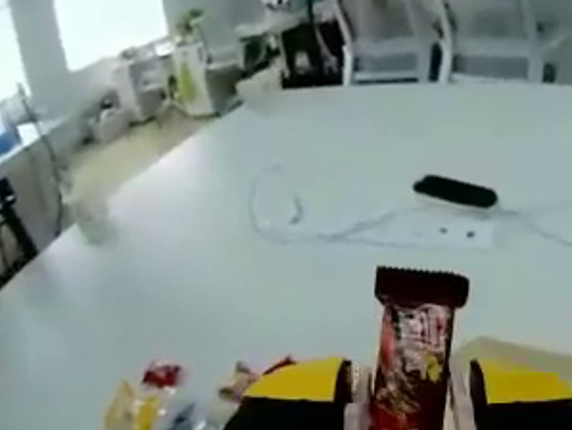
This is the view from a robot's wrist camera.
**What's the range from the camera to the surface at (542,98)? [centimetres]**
68.9 centimetres from the camera.

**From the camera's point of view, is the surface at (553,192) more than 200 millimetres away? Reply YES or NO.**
YES.

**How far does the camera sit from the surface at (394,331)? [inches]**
That's 5.4 inches.

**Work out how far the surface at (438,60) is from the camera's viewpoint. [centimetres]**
It's 181.4 centimetres away.

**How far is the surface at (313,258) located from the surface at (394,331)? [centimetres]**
About 33.5 centimetres.

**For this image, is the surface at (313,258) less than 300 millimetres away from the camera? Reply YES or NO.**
NO.

